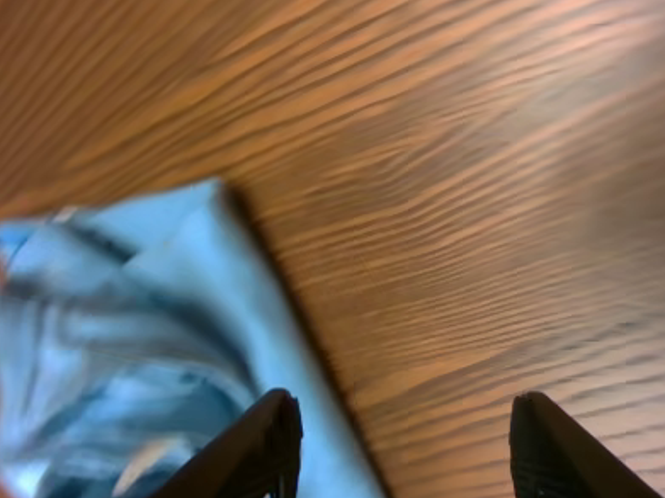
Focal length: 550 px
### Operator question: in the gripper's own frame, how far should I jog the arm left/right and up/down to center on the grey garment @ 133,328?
12.7 cm left and 8.3 cm down.

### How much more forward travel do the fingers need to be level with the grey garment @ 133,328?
Around 14.0 cm.

